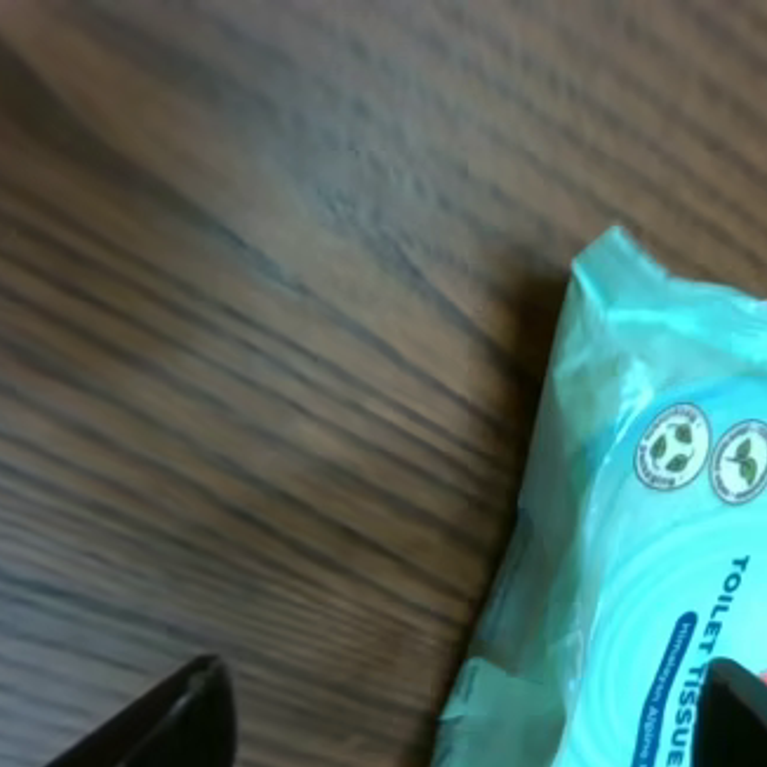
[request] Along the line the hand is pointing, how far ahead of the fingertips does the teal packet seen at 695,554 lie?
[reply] 3.2cm.
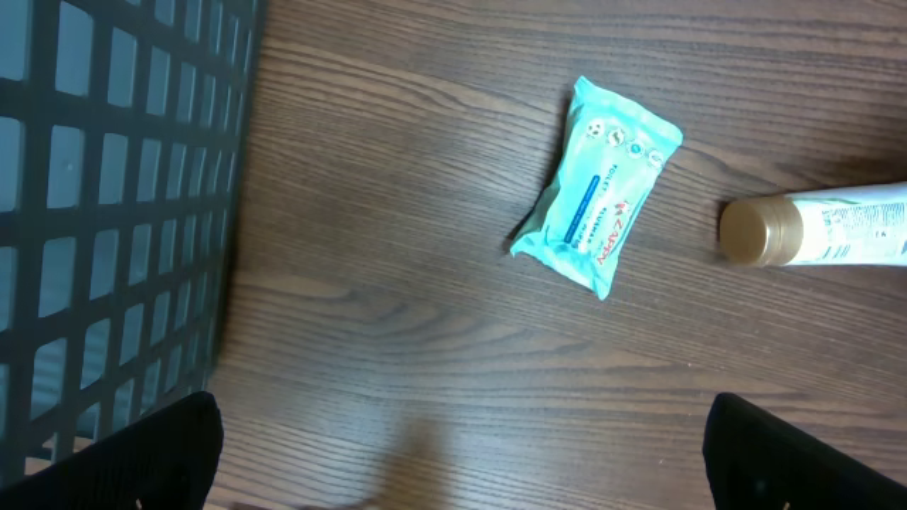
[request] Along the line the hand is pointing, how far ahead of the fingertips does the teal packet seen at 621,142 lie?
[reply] 23.4cm.
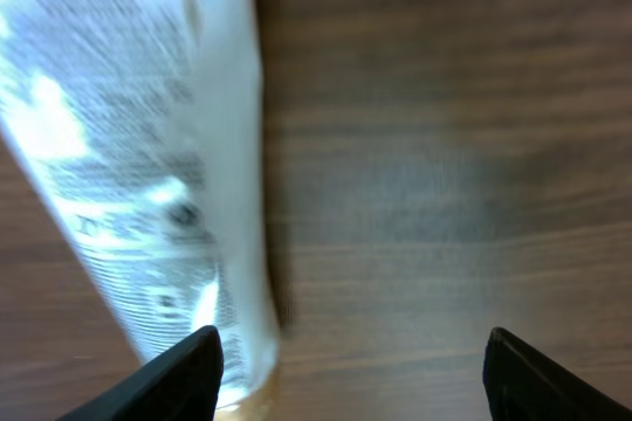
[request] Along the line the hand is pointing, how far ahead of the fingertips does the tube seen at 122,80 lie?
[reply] 1.7cm.
